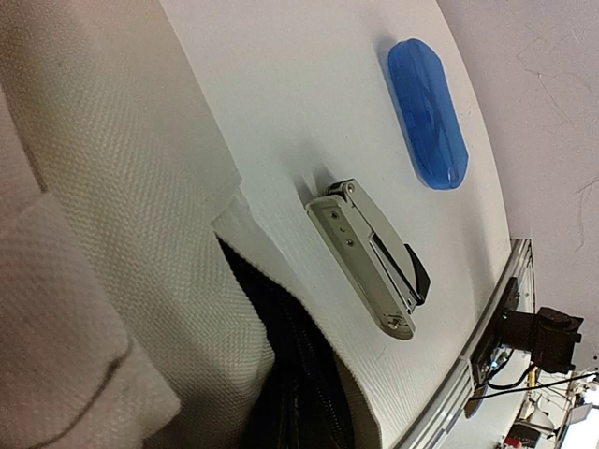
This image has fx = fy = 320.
Say the depth of the surface at (370, 175). (Unit: inches) Roughly is fine. Tell me briefly. -> The surface at (370, 175) sits about 11 in away.
Which sits closer to the camera, the surface at (460, 201) or the surface at (411, 360), in this frame? Tell me briefly. -> The nearer one is the surface at (411, 360).
Which is more close to camera, the surface at (562, 198) or the surface at (355, 331)? Tell me briefly. -> I'd say the surface at (355, 331).
Find the distance between the surface at (562, 198) and the surface at (411, 360). (Unit: inches) Roughly is fine. Tell me briefly. -> Estimated: 16 in.
Give the depth of the surface at (435, 65) relative to the camera. (Unit: inches) Roughly is fine. Tell me briefly. -> Close to 11 in.
What's the length of the vector from the surface at (355, 331) to the surface at (460, 201)? (Unit: inches) Roughly is fine. Tell me briefly. -> About 9 in, straight-line.
